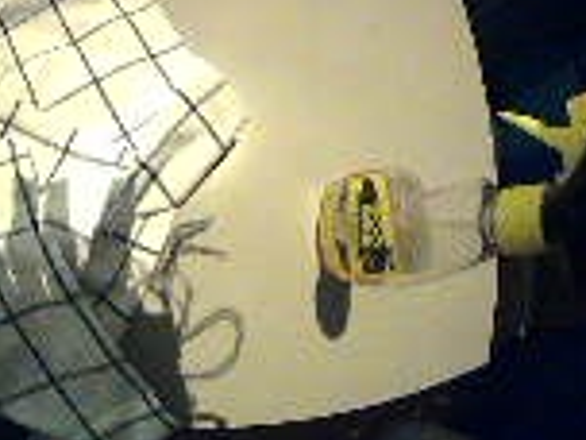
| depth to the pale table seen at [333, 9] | 11.9 inches |
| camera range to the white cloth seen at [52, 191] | 6.6 inches |
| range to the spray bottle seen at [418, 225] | 6.7 inches |
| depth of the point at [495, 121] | 43.7 inches |
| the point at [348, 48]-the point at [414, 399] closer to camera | the point at [348, 48] |
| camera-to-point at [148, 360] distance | 8.3 inches |
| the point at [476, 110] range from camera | 15.7 inches |
